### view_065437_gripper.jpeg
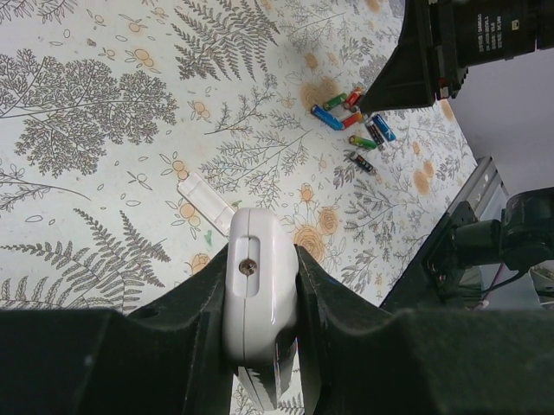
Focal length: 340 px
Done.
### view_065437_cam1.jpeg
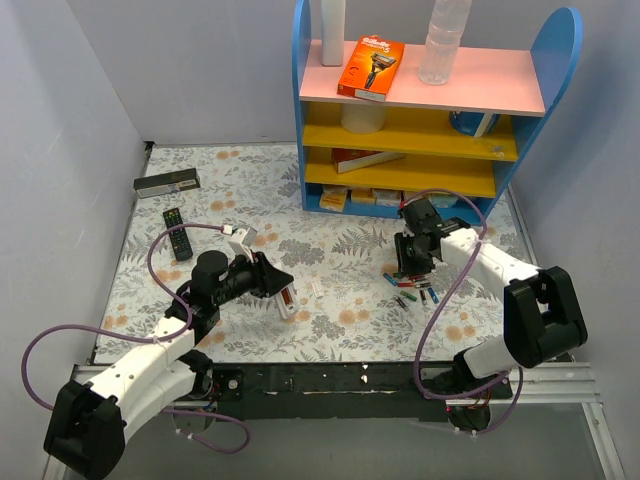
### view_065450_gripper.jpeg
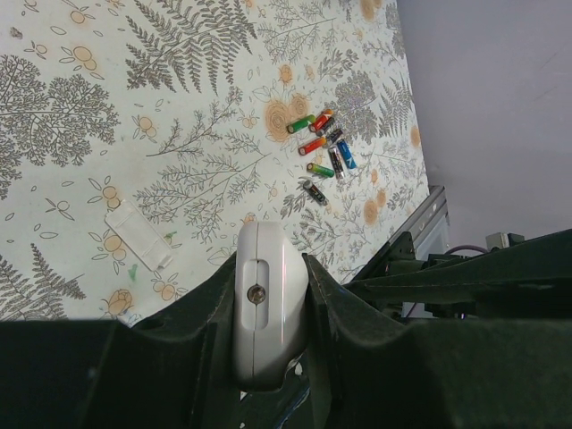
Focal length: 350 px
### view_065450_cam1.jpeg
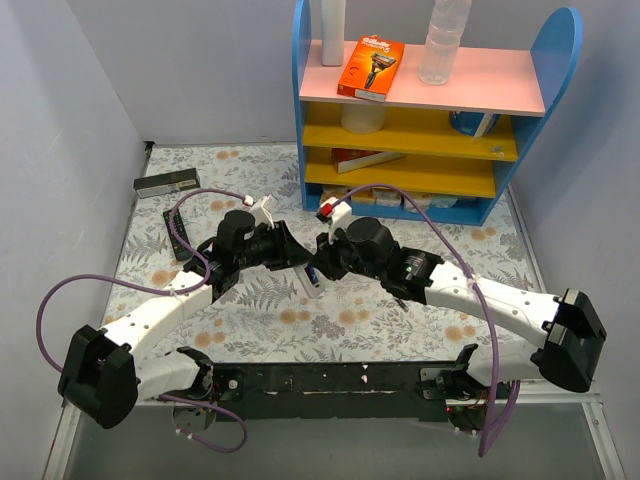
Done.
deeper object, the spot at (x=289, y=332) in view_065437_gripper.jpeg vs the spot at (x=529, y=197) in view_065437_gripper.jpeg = spot at (x=529, y=197) in view_065437_gripper.jpeg
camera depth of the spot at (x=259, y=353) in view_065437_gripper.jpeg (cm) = 8.9
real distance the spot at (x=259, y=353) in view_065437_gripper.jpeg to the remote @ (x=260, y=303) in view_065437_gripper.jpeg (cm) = 1.3
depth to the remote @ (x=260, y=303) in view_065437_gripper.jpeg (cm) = 9.1
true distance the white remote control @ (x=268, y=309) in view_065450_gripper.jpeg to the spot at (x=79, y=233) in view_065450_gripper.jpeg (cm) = 19.6
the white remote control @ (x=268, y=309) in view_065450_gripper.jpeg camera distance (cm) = 9.3
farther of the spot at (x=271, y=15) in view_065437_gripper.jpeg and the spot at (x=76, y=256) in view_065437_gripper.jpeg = spot at (x=271, y=15) in view_065437_gripper.jpeg
